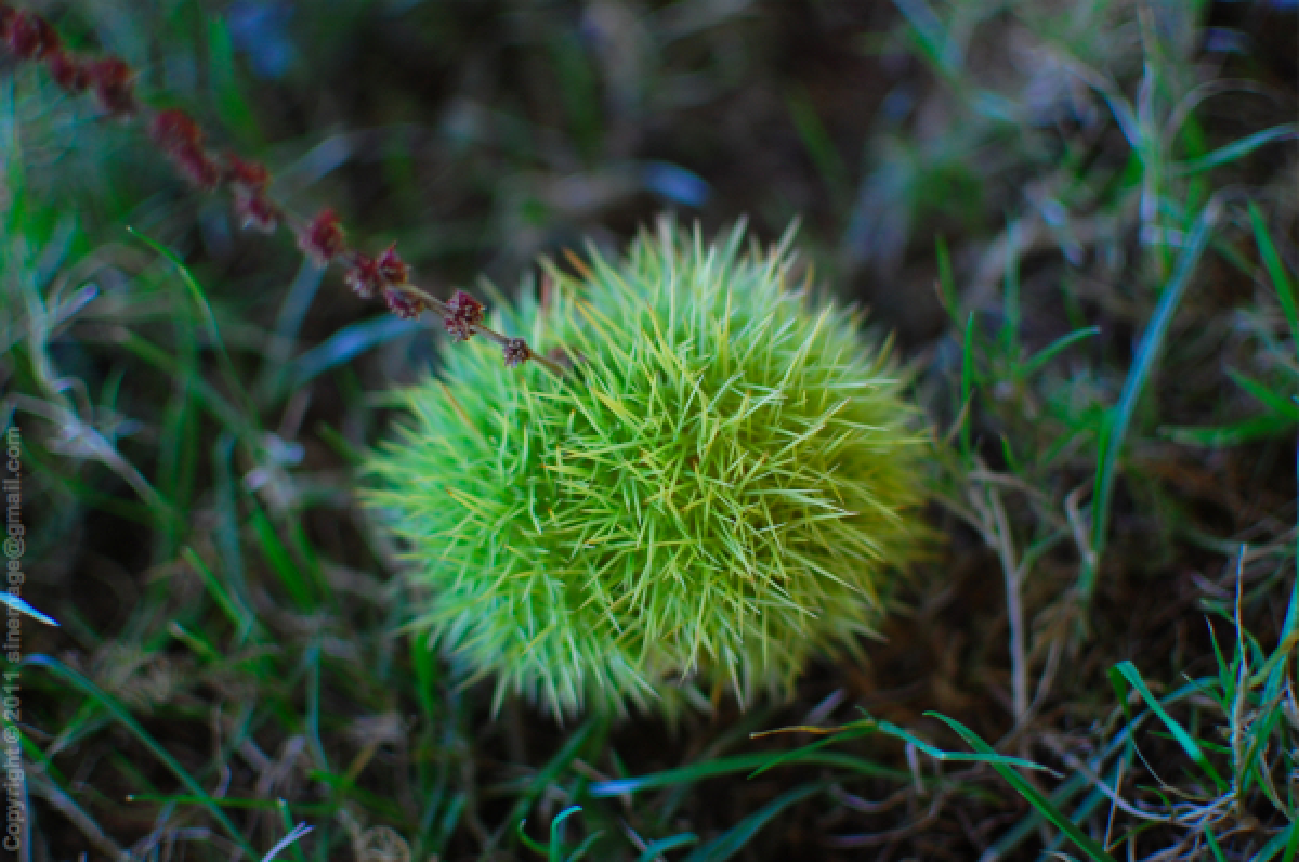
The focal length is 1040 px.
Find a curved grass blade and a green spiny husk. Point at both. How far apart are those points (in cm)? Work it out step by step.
Curved grass blade: pixel (1135, 390), depth ≈ 14.4 cm
Green spiny husk: pixel (654, 486), depth ≈ 12.2 cm
Gap in the image plane ≈ 6.8 cm
Depth gap = 14.4 - 12.2 = 2.2 cm
Total distance = √(gap in the image plane² + depth gap²) = √(6.8² + 2.2²) = 7.1 cm
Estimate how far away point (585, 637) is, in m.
0.129
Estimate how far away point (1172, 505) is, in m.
0.165
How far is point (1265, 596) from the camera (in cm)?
15.4
